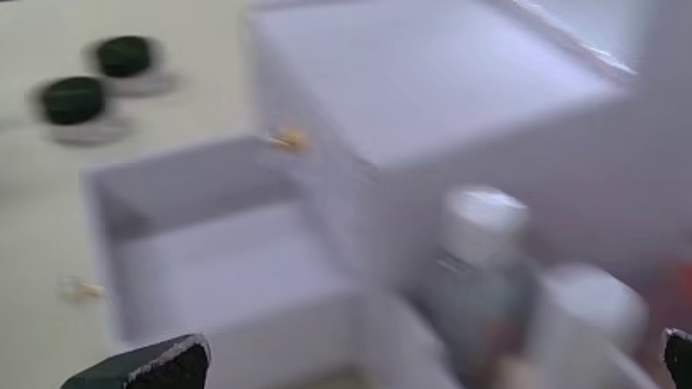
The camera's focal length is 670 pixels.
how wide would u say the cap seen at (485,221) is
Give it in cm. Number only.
2.9
